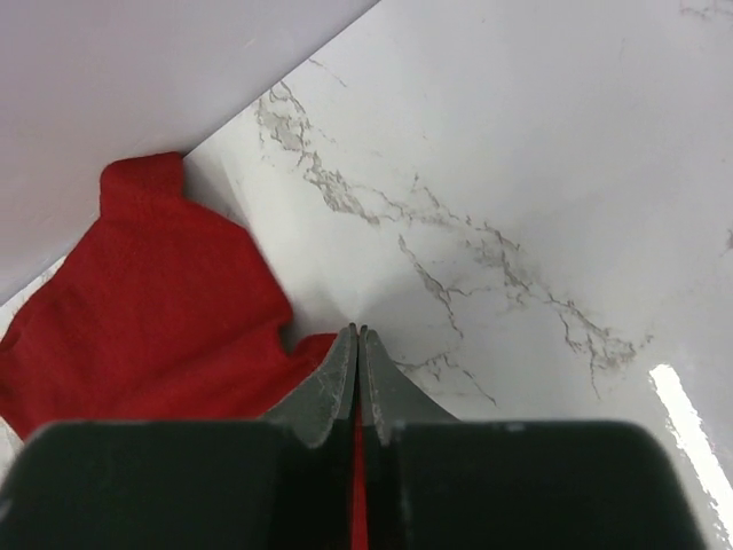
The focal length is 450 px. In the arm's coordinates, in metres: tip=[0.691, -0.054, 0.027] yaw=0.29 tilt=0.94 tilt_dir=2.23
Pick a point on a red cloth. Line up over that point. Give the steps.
Red cloth: at (156, 323)
Spot straight below the gripper: (367, 335)
Gap right in the picture: about -0.099 m
Gap up in the picture: about 0.000 m
Picture right, in the arm's axes = (cos(yaw), sin(yaw)) = (cos(0.29), sin(0.29)) = (0.958, 0.286)
Picture up, in the arm's axes = (-sin(yaw), cos(yaw)) = (-0.286, 0.958)
Move = gap right * picture right + gap up * picture up = -0.099 * (0.958, 0.286) + 0.000 * (-0.286, 0.958) = (-0.095, -0.028) m
New position = tip + move = (0.691, -0.054) + (-0.095, -0.028) = (0.596, -0.082) m
Distance to move = sqrt((-0.095)^2 + (-0.028)^2) = 0.099 m
Lined up already (within 0.02 m)? 0.099 >= 0.02, so no
